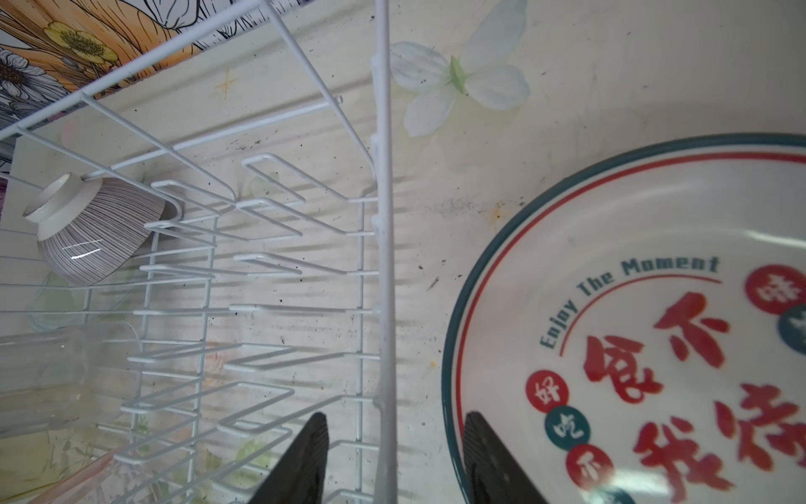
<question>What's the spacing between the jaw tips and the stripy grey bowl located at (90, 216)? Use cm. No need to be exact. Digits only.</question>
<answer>31</answer>
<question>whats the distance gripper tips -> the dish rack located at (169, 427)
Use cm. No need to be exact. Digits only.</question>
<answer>29</answer>
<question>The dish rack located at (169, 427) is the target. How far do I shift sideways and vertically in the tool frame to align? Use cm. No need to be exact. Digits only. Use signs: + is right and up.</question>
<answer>(-21, -16)</answer>
